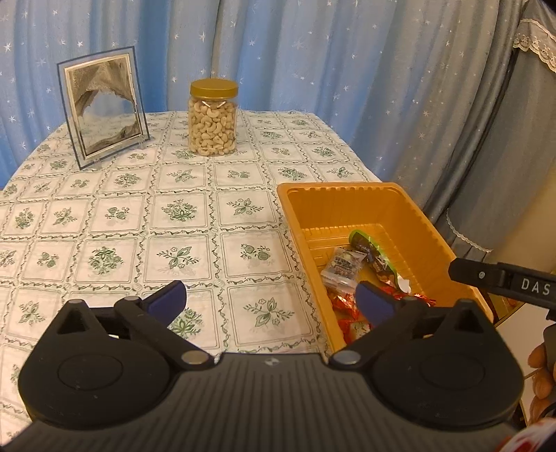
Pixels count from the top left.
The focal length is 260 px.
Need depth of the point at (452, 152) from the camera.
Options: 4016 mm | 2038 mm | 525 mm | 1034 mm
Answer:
1034 mm
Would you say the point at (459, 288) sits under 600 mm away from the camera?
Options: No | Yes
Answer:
Yes
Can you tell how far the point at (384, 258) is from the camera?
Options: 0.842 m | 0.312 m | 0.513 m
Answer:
0.312 m
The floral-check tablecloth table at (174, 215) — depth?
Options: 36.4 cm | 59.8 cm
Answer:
36.4 cm
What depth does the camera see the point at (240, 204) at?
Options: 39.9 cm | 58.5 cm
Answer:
39.9 cm
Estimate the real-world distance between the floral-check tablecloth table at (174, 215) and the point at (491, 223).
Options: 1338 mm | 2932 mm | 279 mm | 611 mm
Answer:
1338 mm
